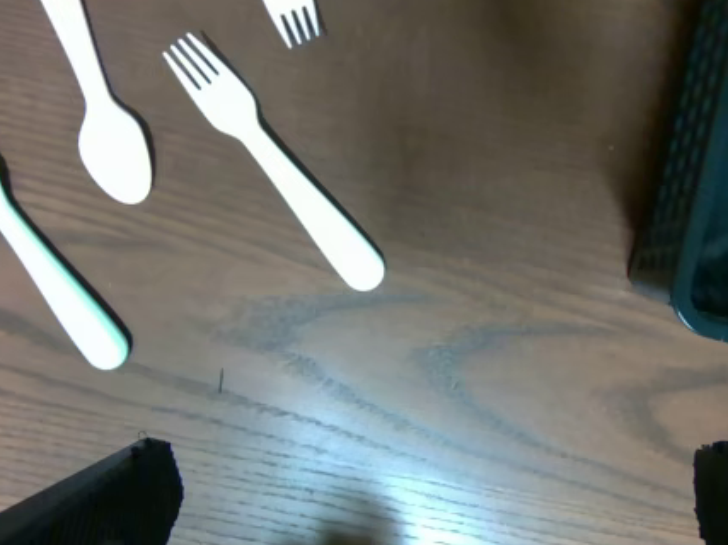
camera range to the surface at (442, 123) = 29.6 cm.
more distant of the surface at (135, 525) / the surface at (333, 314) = The surface at (333, 314).
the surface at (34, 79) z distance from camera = 31.4 cm.
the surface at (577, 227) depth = 29.0 cm.
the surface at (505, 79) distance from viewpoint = 29.4 cm.
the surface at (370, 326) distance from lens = 30.0 cm.
